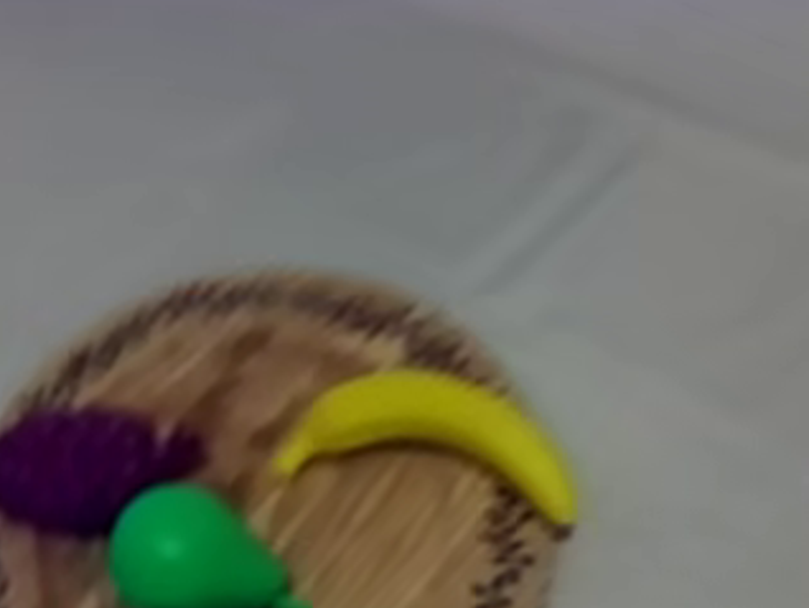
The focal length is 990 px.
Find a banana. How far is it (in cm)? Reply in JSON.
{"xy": [387, 405], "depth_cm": 45.8}
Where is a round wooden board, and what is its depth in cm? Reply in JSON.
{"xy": [418, 548], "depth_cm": 45.4}
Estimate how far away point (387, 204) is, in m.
0.569
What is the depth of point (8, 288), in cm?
52.8
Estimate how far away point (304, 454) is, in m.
0.469
